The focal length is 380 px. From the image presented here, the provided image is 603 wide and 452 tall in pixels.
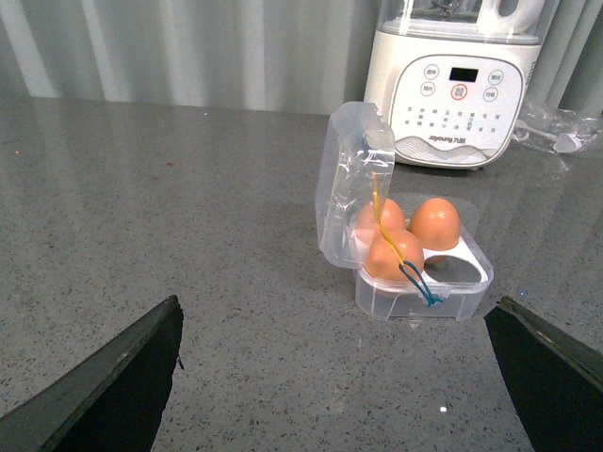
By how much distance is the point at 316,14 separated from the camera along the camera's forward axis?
663 millimetres

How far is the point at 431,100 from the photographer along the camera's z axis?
457mm

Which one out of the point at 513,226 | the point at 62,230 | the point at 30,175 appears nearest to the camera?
the point at 62,230

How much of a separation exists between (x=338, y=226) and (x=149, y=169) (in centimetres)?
32.6

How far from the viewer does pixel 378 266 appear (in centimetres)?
26.2

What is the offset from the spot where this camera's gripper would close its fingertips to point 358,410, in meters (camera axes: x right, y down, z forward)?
(0.024, 0.082, 0.115)

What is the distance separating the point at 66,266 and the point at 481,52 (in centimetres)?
48.3

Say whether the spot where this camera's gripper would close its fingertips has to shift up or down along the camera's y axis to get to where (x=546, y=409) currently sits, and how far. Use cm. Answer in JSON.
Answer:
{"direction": "down", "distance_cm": 1.7}

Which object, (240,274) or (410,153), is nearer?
(240,274)

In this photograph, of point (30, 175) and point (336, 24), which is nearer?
point (30, 175)

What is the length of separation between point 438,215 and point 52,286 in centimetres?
30.8

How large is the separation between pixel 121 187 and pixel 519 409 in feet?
1.46

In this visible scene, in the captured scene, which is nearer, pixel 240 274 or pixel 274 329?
pixel 274 329

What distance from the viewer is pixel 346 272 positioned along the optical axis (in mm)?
320

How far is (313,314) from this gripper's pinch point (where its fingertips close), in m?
0.18

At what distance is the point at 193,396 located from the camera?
0.712 feet

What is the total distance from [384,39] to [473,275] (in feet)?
1.11

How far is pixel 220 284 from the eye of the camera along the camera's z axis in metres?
0.30

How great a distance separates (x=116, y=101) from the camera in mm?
749

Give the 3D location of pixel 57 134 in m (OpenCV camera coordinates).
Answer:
(-0.375, -0.151, 0.576)

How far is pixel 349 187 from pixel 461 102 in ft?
0.99

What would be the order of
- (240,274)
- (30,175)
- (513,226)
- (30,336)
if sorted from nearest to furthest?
(30,336) < (240,274) < (513,226) < (30,175)

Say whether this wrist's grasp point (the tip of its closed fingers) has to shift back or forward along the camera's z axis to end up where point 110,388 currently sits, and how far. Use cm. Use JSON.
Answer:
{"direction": "back", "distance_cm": 3.3}

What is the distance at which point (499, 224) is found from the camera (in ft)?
1.36

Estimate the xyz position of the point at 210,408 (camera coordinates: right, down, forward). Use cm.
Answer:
(-5.1, 10.0, 21.2)

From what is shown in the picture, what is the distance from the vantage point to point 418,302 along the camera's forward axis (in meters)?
0.27

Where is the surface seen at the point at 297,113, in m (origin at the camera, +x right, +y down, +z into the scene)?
(-0.007, -0.234, 0.744)
